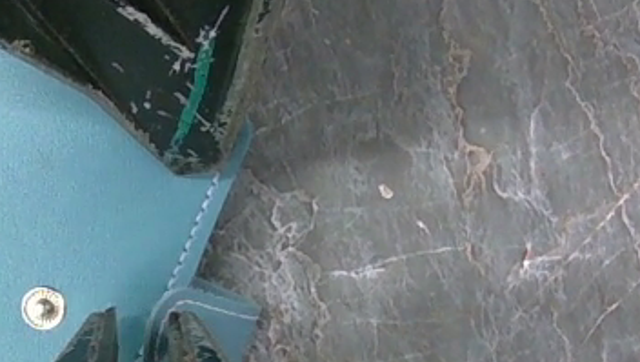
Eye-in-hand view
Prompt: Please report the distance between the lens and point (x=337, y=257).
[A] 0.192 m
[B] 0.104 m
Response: [A]

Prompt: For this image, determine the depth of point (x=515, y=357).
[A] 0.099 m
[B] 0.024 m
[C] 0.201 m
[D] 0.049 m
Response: [C]

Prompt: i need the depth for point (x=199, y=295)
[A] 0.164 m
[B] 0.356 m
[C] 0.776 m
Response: [A]

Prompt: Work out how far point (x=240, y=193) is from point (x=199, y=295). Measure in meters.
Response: 0.032 m

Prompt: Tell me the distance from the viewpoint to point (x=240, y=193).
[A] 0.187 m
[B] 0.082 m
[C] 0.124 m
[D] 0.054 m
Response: [A]

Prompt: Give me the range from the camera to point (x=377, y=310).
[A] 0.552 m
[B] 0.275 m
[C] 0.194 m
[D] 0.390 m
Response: [C]

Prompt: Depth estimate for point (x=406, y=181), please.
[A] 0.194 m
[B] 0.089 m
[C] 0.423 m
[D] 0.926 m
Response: [A]

